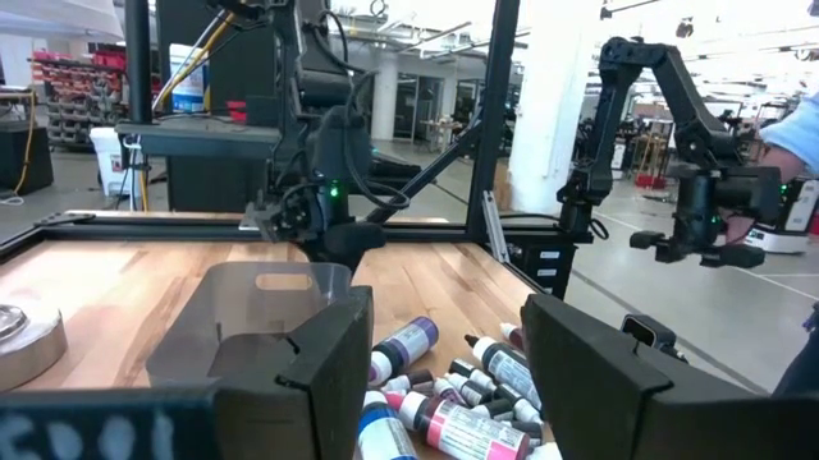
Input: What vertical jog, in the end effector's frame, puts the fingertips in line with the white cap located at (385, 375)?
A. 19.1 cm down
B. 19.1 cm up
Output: A
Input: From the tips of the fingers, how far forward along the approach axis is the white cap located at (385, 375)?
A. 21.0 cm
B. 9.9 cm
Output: A
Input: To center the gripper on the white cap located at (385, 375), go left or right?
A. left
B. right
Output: A
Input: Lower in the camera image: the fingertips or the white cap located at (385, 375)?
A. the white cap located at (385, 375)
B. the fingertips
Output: A
